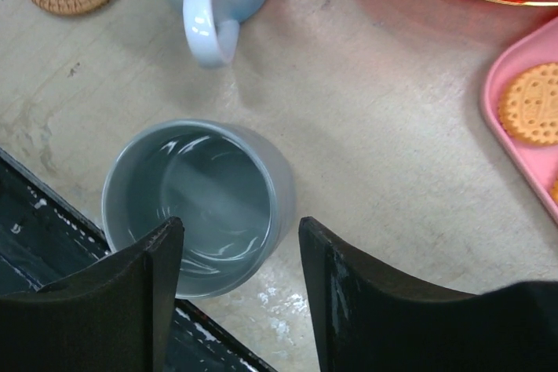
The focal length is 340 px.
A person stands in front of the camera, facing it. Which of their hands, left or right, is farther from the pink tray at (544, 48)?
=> right
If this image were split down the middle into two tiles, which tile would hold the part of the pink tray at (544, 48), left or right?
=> right
